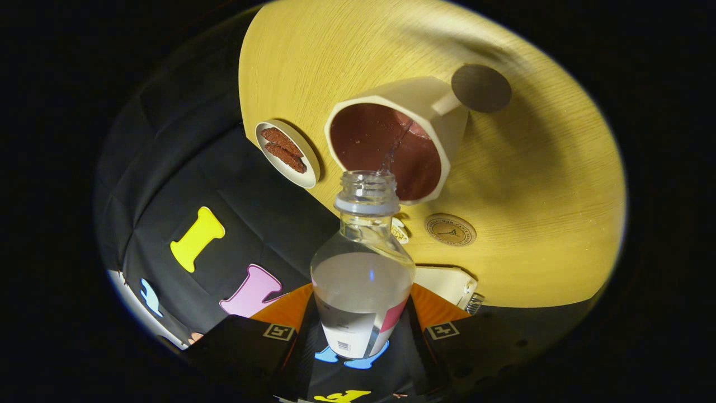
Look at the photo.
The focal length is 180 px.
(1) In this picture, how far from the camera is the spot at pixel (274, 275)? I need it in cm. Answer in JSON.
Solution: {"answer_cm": 57.0}
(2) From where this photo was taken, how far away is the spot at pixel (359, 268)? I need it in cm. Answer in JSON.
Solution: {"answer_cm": 8.2}
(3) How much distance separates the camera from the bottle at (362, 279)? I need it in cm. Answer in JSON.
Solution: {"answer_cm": 7.9}
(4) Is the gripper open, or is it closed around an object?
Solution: The gripper is closed around a clear plastic bottle.
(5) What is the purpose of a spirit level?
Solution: A spirit level is used to check whether a surface is perfectly horizontal or vertical.
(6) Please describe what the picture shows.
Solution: A gripper with orange fingers tilts a clear bottle towards a pale container with a reddish-brown interior on a light wooden table, beside a dark surface with colourful letter shapes.
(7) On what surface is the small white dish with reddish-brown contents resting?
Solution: The small white dish is resting on the light wooden table.
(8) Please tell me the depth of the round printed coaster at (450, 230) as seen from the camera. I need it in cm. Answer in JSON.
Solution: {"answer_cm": 31.0}
